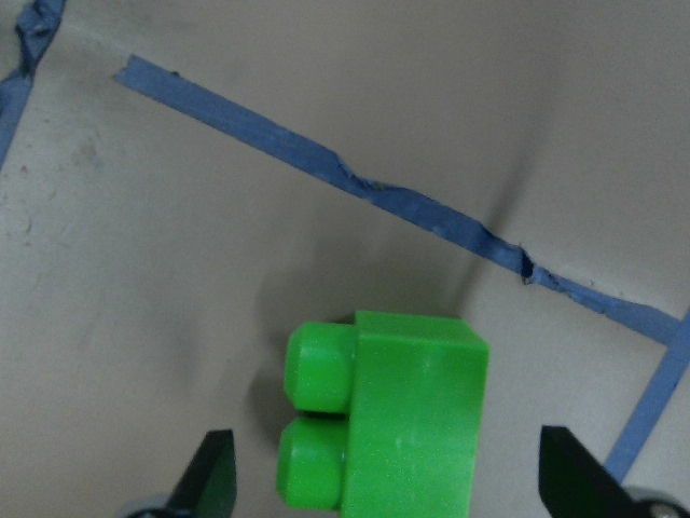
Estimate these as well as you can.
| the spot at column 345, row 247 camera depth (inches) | 7 |
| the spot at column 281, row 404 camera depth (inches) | 7 |
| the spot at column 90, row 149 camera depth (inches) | 6 |
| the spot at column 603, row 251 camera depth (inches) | 7 |
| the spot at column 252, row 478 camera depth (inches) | 7 |
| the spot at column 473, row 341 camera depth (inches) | 6 |
